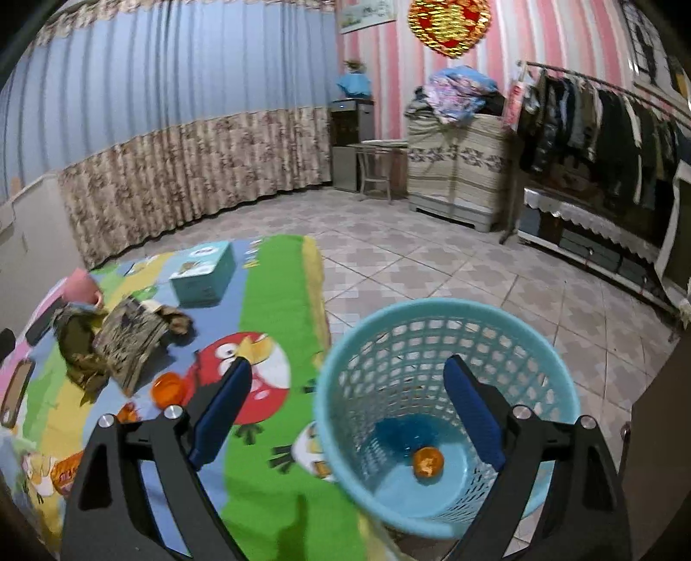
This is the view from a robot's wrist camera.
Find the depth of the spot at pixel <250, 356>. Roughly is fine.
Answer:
26 cm
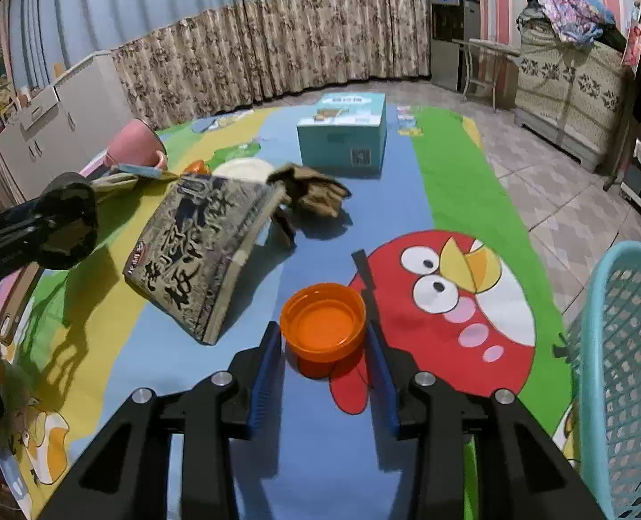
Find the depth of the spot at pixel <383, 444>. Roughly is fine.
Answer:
9 cm
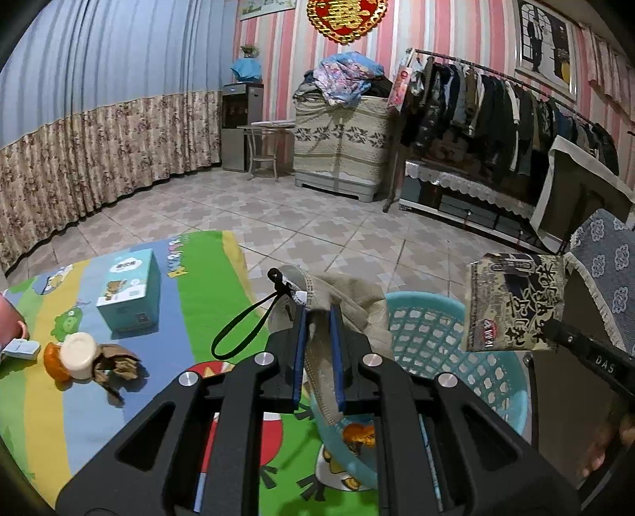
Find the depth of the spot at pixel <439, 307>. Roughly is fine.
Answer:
29 cm
